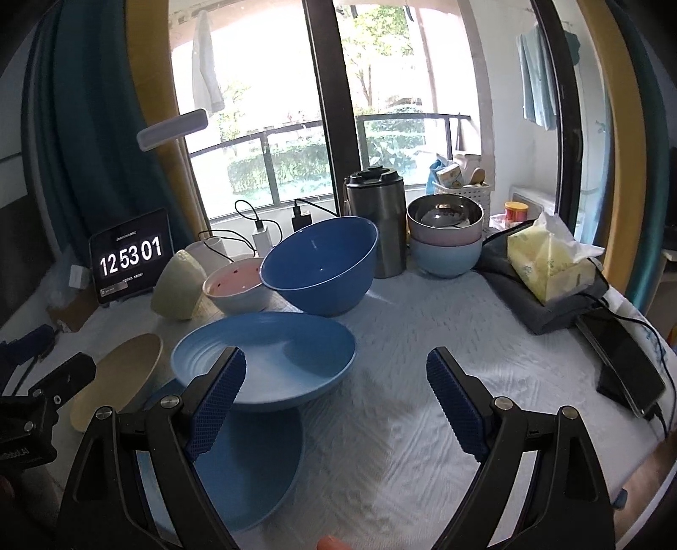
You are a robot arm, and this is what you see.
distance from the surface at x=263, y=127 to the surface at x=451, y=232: 1.88 metres
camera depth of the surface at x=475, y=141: 1.75 metres
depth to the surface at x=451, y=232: 0.32 metres
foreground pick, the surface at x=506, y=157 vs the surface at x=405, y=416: the surface at x=405, y=416
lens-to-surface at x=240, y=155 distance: 1.78 metres
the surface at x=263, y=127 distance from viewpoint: 1.70 metres
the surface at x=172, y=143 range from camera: 0.42 metres
